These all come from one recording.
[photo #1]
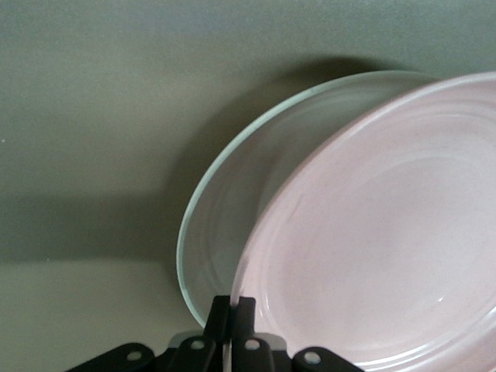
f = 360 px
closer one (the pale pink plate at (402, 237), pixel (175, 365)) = Pixel (175, 365)
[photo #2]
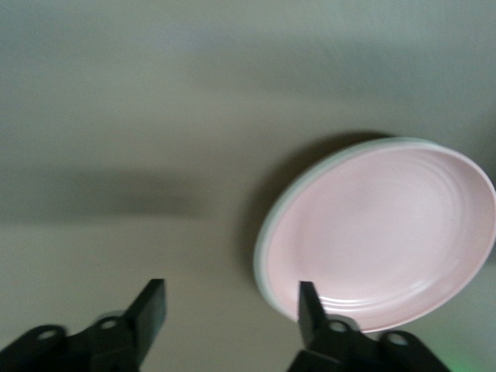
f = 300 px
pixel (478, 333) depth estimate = 14.6 inches
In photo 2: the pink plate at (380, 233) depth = 10.4 inches
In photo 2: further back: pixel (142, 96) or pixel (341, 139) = Pixel (341, 139)
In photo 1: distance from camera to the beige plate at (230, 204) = 7.3 inches
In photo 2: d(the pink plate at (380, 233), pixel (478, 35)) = 6.5 inches
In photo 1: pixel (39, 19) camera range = 5.7 inches
